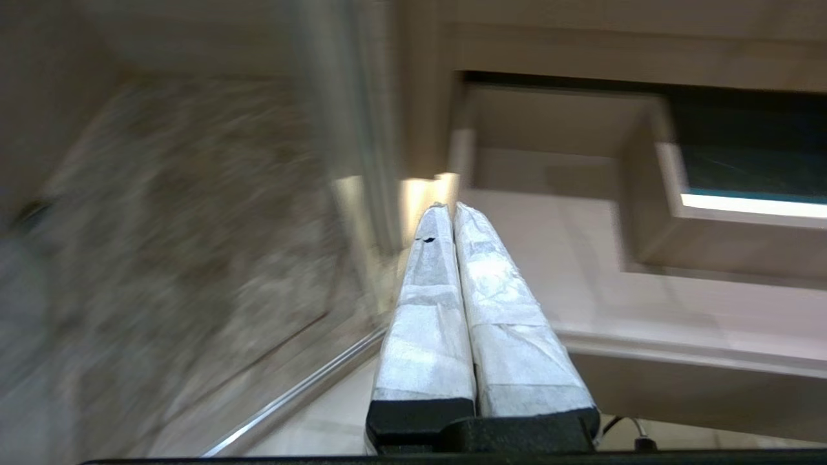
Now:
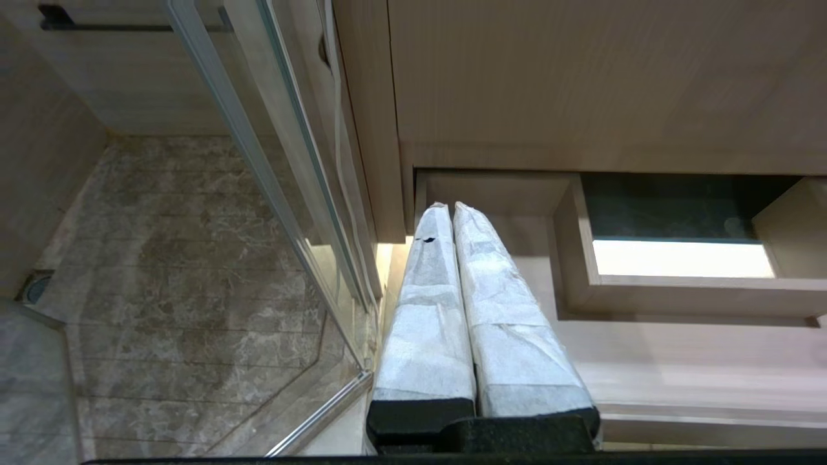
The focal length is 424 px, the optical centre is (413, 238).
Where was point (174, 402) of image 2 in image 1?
[165, 346]
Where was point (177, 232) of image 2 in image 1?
[186, 170]
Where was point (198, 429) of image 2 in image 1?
[186, 378]
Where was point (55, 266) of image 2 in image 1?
[54, 197]
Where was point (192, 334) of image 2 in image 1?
[192, 275]
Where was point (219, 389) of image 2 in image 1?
[217, 334]
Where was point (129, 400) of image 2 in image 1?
[115, 341]
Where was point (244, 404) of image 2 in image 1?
[243, 353]
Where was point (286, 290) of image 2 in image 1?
[298, 236]
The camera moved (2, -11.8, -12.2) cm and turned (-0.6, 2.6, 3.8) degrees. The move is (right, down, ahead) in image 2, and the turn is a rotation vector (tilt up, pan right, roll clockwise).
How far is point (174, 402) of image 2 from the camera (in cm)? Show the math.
Match in image 1: (165, 346)
Lens distortion: small
Without the rotation = (165, 346) rotated by (0.6, -2.6, -3.8) degrees = (147, 361)
Shift in y = 361 - 402 = -41 px
Pixels from centre = 361 - 238 = 123 px
Depth = (focal length · move down - pixels from centre · move ahead) / shift = (424 · (-11.8) - 123 · (-12.2)) / (-41) = (-5003.2 - (-1500.6)) / (-41) = -3502.6 / (-41) = 85.4 cm
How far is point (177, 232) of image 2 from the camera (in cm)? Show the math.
Match in image 1: (186, 170)
Lens distortion: small
Without the rotation = (186, 170) rotated by (0.6, -2.6, -3.8) degrees = (156, 180)
Shift in y = 180 - 232 = -52 px
Pixels from centre = 180 - 238 = -58 px
Depth = (focal length · move down - pixels from centre · move ahead) / shift = (424 · (-11.8) - (-58) · (-12.2)) / (-52) = (-5003.2 - 707.6) / (-52) = -5710.8 / (-52) = 109.8 cm
